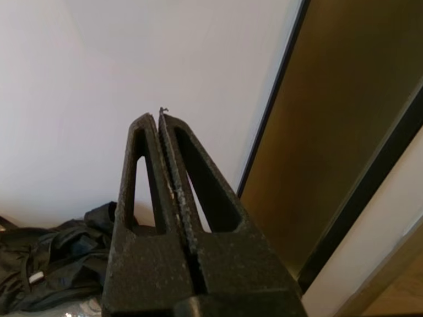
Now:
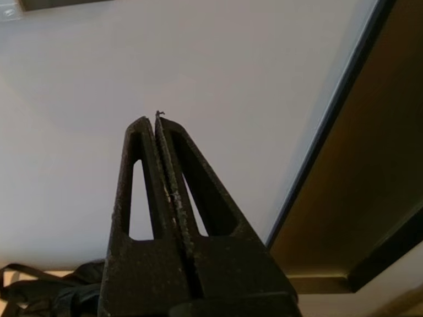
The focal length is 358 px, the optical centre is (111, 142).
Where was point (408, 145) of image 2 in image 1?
[340, 103]
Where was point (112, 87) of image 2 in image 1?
[137, 10]
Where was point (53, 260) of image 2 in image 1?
[38, 214]
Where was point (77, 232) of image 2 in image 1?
[70, 175]
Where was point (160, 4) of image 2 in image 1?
out of view
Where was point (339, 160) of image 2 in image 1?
[292, 112]
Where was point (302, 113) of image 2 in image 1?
[267, 56]
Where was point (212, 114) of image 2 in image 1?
[204, 48]
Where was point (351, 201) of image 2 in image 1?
[300, 166]
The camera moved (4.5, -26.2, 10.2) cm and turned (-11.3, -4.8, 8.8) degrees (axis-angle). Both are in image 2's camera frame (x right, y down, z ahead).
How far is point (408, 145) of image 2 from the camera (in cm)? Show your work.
Same point in image 1: (340, 103)
Lens distortion: small
With the camera's turn undone = (340, 103) rotated by (11.3, 4.8, -8.8) degrees = (383, -18)
Parallax in y = -18 - 145 = -163 px
Pixels from centre = -18 - 142 = -160 px
Depth = (focal length * move down - pixels from centre * move ahead) / parallax = (358 * (-26.2) - (-160) * 10.2) / (-163) = (-9379.6 - (-1632)) / (-163) = -7747.6 / (-163) = 47.5 cm
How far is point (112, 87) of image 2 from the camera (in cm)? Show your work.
Same point in image 1: (137, 10)
Lens distortion: small
With the camera's turn undone = (137, 10) rotated by (11.3, 4.8, -8.8) degrees = (143, -84)
Parallax in y = -84 - 87 = -171 px
Pixels from centre = -84 - 142 = -226 px
Depth = (focal length * move down - pixels from centre * move ahead) / parallax = (358 * (-26.2) - (-226) * 10.2) / (-171) = (-9379.6 - (-2305.2)) / (-171) = -7074.4 / (-171) = 41.4 cm
